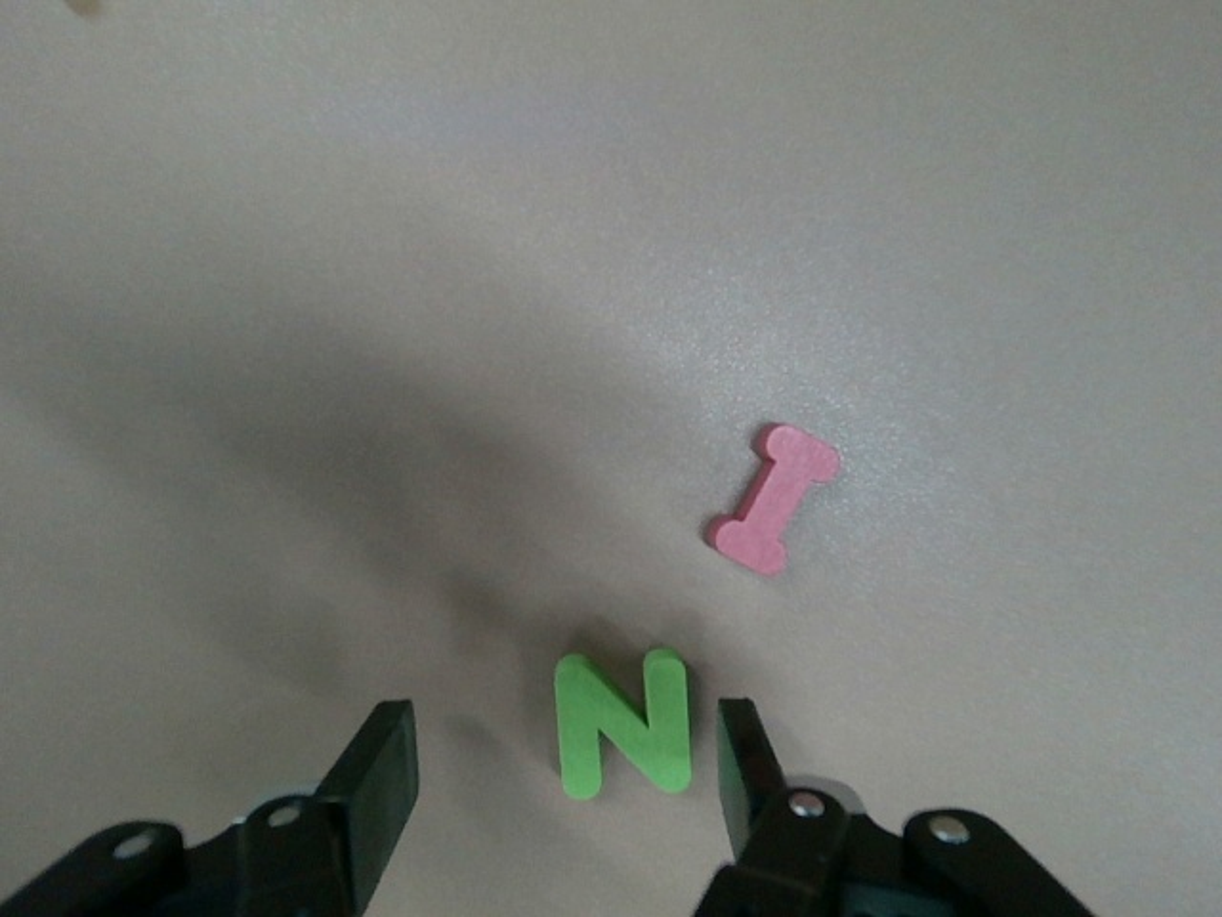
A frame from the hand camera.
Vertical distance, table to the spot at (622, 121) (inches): 0.0
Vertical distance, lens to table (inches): 6.5
